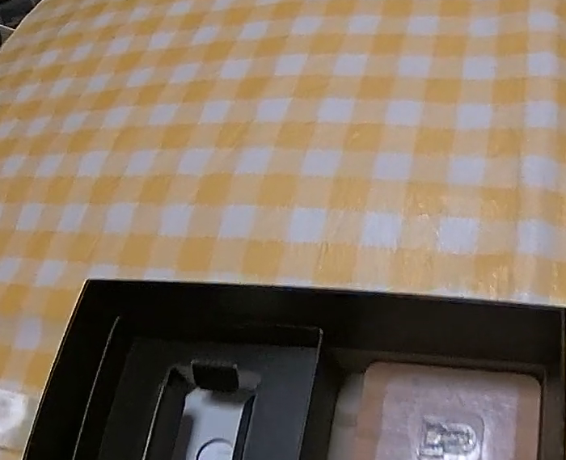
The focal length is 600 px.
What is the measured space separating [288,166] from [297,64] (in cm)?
8.1

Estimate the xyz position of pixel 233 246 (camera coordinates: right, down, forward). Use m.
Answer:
(-0.024, 0.007, 0.293)

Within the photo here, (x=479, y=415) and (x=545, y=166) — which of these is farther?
(x=545, y=166)

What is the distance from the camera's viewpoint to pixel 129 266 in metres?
0.306

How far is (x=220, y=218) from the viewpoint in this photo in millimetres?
305

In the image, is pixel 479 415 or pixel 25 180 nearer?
pixel 479 415

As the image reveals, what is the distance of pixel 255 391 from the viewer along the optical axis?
220 mm

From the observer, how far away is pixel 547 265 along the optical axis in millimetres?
243

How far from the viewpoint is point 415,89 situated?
31.9cm

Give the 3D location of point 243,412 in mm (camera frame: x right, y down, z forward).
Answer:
(-16, 67, 217)

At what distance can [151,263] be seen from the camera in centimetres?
30.2

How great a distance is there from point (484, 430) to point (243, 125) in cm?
21.3

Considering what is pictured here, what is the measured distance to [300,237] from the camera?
11.22 inches

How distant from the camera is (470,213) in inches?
10.51

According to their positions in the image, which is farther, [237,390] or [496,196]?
[496,196]

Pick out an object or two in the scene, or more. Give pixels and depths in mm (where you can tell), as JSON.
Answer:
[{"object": "square wooden coaster", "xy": [445, 445], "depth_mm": 199}, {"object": "large black open box", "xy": [550, 396]}, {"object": "smaller black box", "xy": [101, 428]}]

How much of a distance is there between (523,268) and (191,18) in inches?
11.86

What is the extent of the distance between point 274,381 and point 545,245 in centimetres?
13.2
